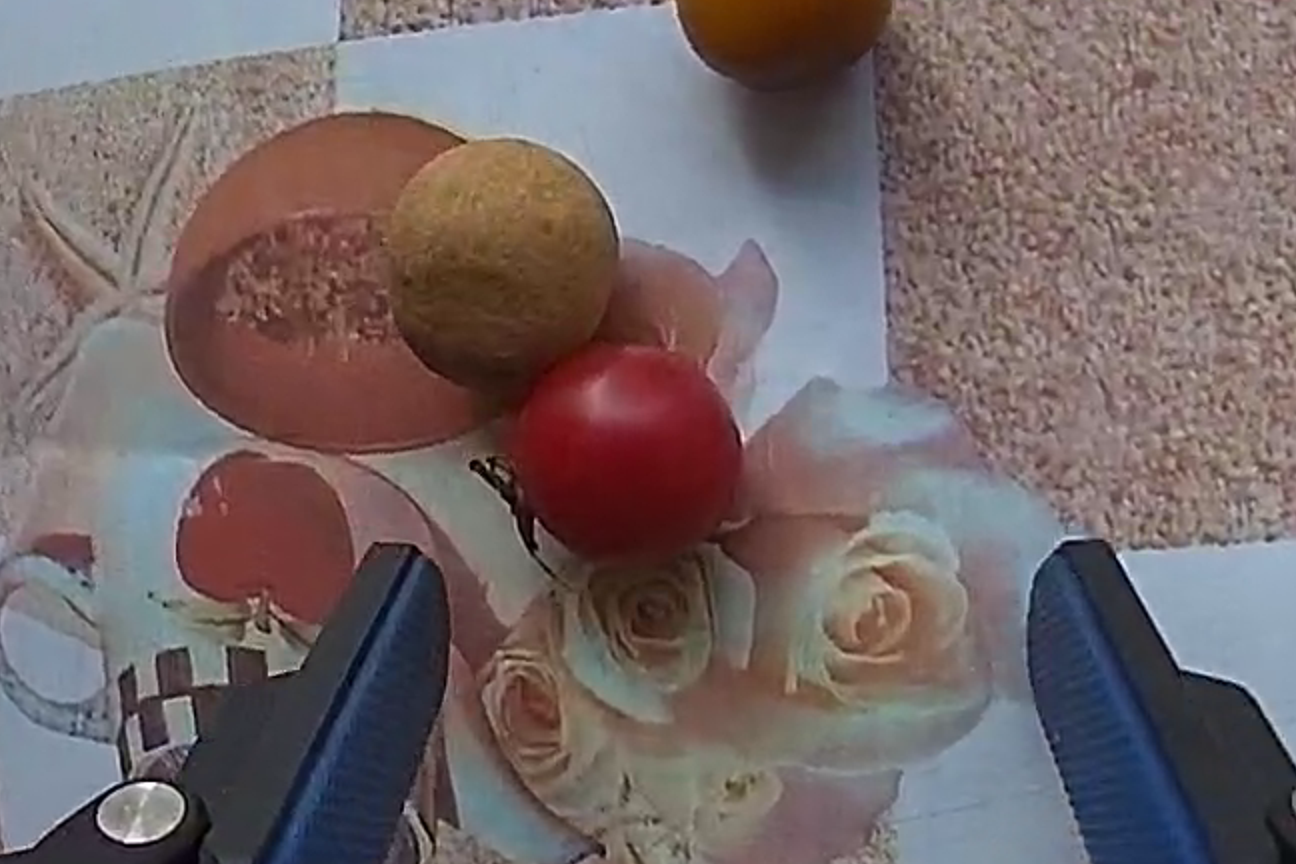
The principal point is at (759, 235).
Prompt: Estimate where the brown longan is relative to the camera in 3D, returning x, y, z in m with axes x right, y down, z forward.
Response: -0.023, 0.000, 0.118

